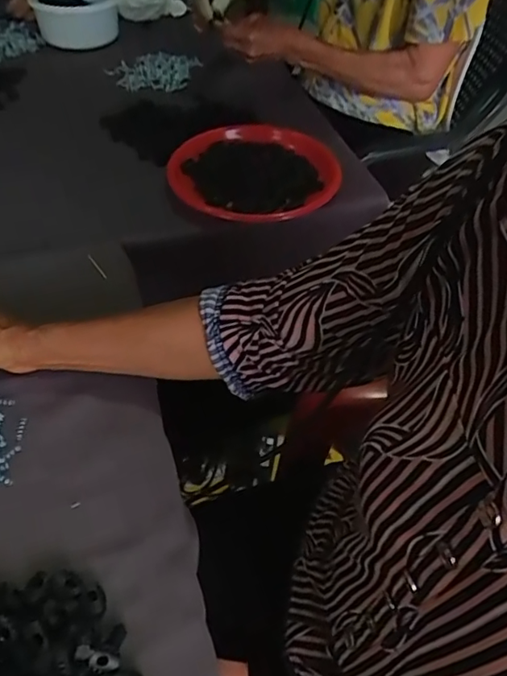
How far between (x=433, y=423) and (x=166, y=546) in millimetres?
241

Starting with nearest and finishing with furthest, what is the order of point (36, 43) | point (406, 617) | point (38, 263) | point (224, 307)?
point (406, 617) < point (224, 307) < point (38, 263) < point (36, 43)

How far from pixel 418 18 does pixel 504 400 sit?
703mm

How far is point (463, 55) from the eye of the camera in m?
0.83

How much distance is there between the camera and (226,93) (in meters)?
0.93

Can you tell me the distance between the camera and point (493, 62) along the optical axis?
2.979ft

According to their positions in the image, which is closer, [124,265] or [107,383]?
[107,383]

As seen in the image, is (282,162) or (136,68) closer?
(282,162)

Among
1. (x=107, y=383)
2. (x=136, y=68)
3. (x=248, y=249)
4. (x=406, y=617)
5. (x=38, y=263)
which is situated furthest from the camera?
(x=136, y=68)

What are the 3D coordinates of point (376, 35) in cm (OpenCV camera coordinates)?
(18.4, -45.3, 81.2)

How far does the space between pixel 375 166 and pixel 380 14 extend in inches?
8.50

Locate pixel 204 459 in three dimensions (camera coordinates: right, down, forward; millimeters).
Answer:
(-83, 205, 919)

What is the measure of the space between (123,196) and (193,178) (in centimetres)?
10.3

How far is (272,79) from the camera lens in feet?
3.24

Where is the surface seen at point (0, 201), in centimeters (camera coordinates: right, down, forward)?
(-32.4, -17.5, 69.9)

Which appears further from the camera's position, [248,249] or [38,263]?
[248,249]

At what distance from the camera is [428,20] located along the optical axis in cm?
74.0

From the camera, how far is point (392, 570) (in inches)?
11.47

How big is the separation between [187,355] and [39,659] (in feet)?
0.79

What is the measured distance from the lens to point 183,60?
937 millimetres

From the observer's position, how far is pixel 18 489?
440mm

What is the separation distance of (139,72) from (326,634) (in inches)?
35.12

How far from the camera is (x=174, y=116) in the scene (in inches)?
33.28
